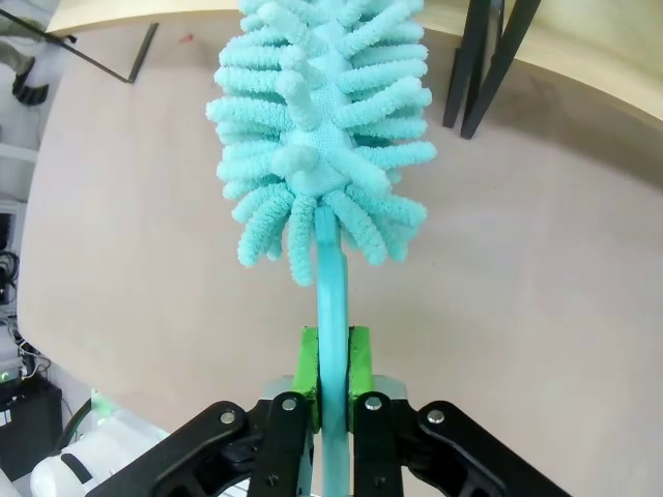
the surface at (x=284, y=255) to the duster handle near (x=332, y=281) depth separation (mm): 267
distance camera to the surface at (x=114, y=203) (mm): 424
shallower of the surface at (x=118, y=214) and the surface at (x=598, y=186): surface at (x=598, y=186)
distance between the duster handle near (x=332, y=281) and the surface at (x=284, y=255) (mm): 271
the surface at (x=235, y=352) depth value (mm): 394
